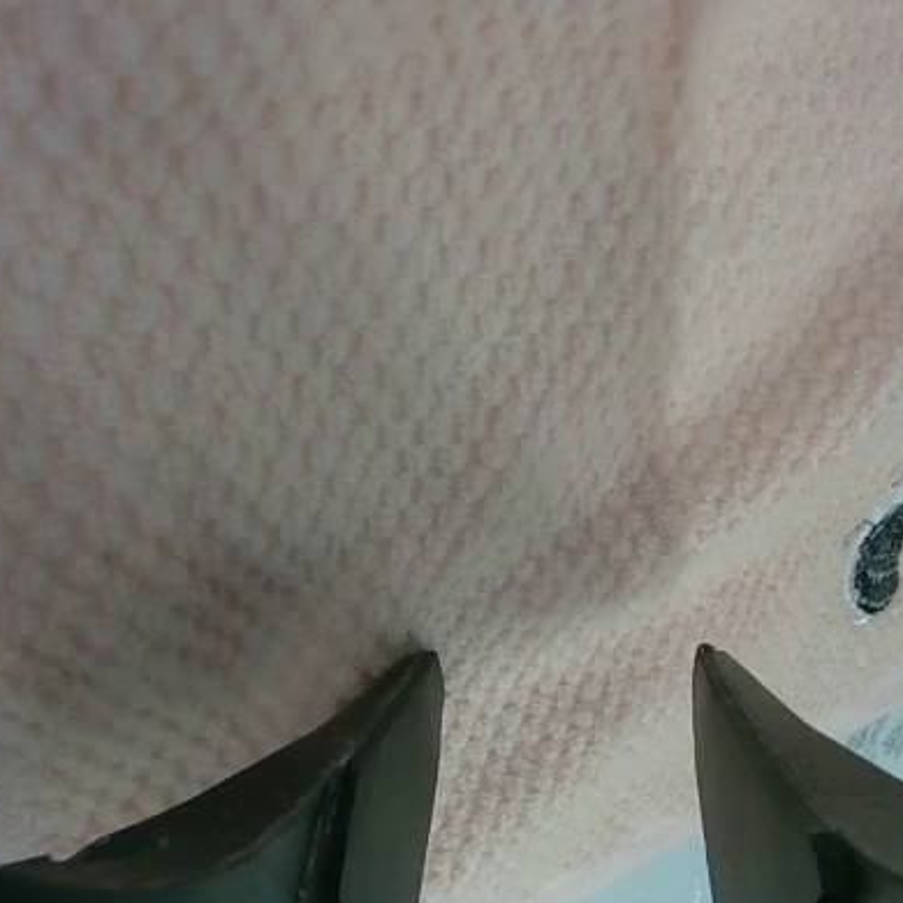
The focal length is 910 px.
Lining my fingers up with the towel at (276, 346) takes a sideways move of 3.4 cm to the left.
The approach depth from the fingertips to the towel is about 0.9 cm.
